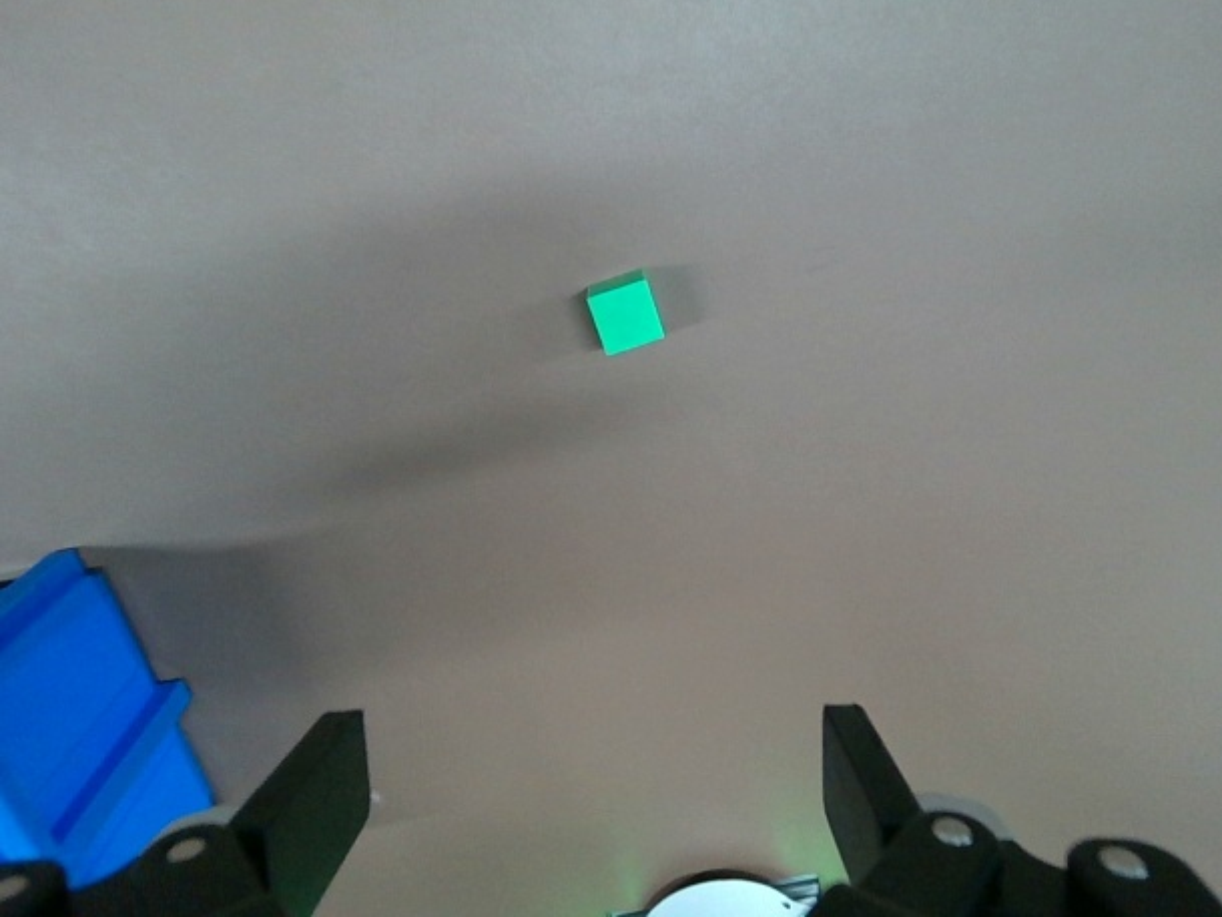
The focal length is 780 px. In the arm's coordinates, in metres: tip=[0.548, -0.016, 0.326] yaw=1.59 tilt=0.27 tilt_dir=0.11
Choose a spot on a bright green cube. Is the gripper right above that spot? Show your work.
Bright green cube: pixel (623, 303)
Going straight down, the gripper lands at: (608, 346)
Gap right in the image ~ 0.008 m
Gap up in the image ~ 0.024 m
Image right, in the arm's axes = (cos(yaw), sin(yaw)) = (cos(1.59), sin(1.59)) = (-0.019, 1.000)
Image up, in the arm's axes = (-sin(yaw), cos(yaw)) = (-1.000, -0.019)
Move = gap right * image right + gap up * image up = 0.008 * (-0.019, 1.000) + 0.024 * (-1.000, -0.019) = (-0.024, 0.008) m
New position = tip + move = (0.548, -0.016) + (-0.024, 0.008) = (0.524, -0.008) m
Length of the move = sqrt((-0.024)**2 + 0.008**2) = 0.025 m
Lined up (within 0.02 m)? 0.025 >= 0.02, so no
